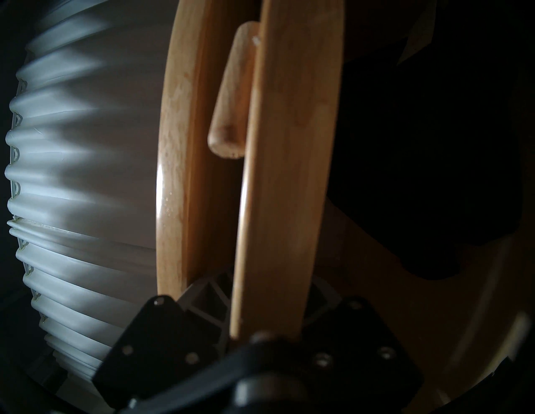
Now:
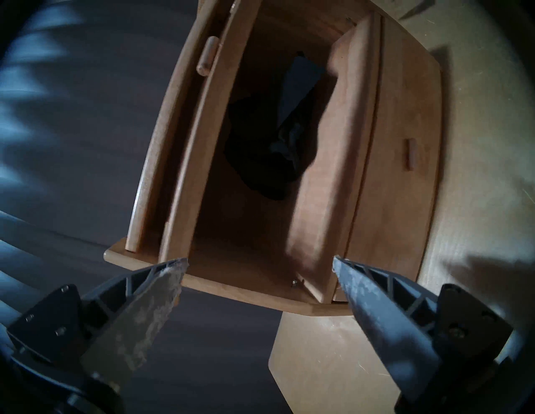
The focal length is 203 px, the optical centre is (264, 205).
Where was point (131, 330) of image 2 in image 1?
on the gripper
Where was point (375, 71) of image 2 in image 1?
out of view
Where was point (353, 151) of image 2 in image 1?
out of view
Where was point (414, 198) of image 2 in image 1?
out of view
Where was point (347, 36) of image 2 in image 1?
out of view
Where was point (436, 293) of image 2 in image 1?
out of view
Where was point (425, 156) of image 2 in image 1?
out of view
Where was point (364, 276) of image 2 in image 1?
on the gripper
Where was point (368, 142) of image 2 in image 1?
out of view
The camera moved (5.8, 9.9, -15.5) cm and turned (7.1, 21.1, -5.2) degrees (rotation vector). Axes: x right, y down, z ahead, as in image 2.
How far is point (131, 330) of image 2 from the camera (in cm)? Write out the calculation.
Same point in image 1: it moves with the camera, so can't triangulate
Estimated depth ≈ 6.2 cm
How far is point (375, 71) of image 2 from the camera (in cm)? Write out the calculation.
Same point in image 1: out of view, so can't triangulate
Estimated depth ≈ 22.0 cm
